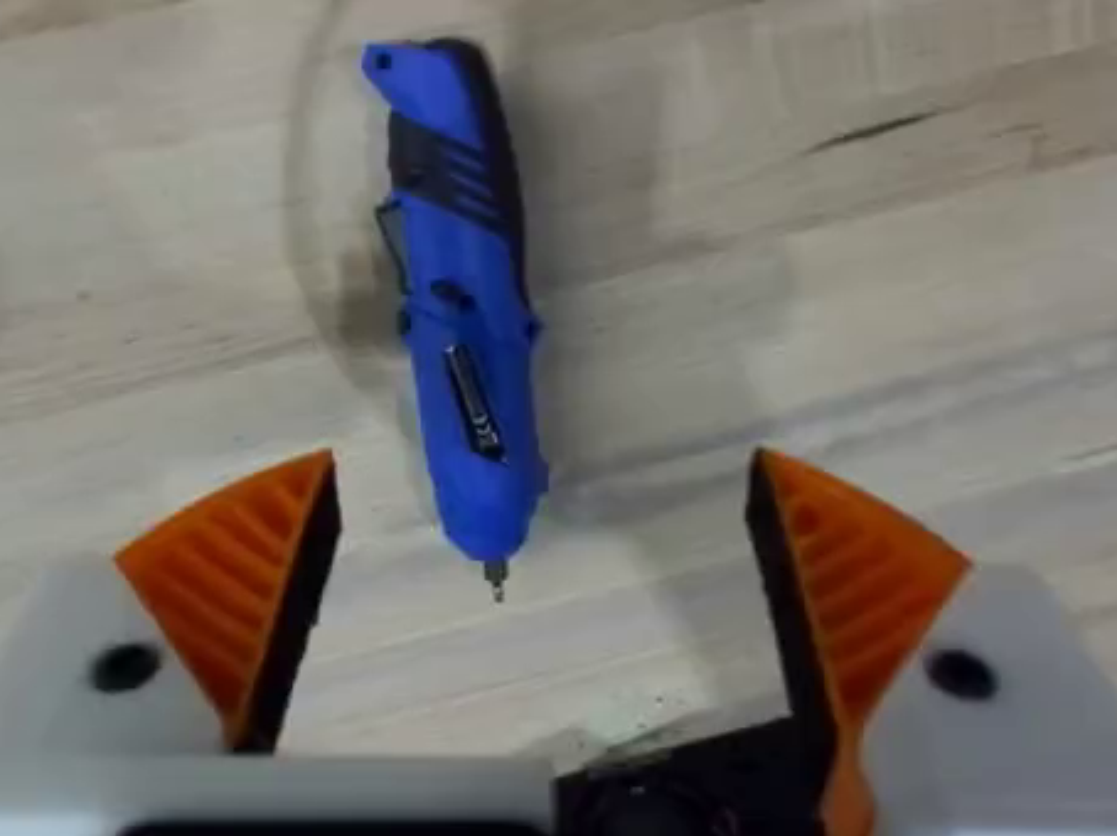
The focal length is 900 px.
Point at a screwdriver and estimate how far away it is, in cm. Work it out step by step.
Pixel: (456, 296)
Edges: (401, 325), (530, 308)
Size in the image = √((530 − 401)² + (325 − 308)²) = 130 px
True size ≈ 5.0 cm
Depth = focal length × true size / size in the image = 900 × 5.0 / 130 = 34.6 cm
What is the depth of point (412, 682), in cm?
43.0
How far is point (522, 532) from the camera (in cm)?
37.1
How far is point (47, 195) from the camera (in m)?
0.34
